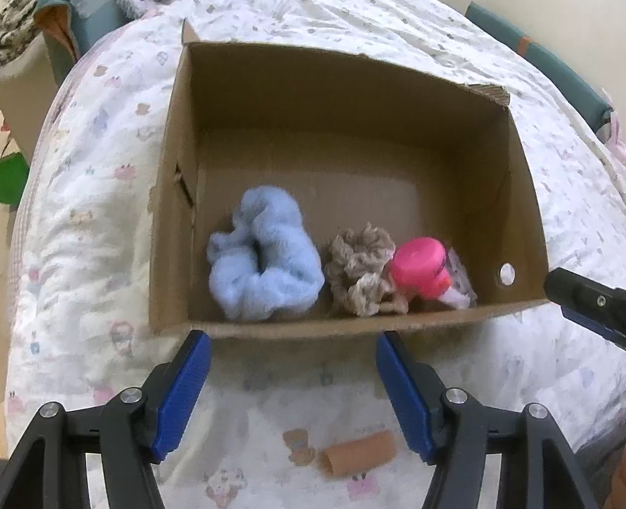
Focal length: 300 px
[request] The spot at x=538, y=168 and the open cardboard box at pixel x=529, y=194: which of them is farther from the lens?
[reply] spot at x=538, y=168
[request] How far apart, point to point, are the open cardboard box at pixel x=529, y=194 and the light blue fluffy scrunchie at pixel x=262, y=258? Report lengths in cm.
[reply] 23.1
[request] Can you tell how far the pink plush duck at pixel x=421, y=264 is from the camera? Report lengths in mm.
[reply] 213
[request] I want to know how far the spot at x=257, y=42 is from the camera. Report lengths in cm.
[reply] 16.5
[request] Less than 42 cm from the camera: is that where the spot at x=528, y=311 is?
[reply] Yes
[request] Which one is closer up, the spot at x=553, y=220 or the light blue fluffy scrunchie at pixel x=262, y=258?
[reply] light blue fluffy scrunchie at pixel x=262, y=258
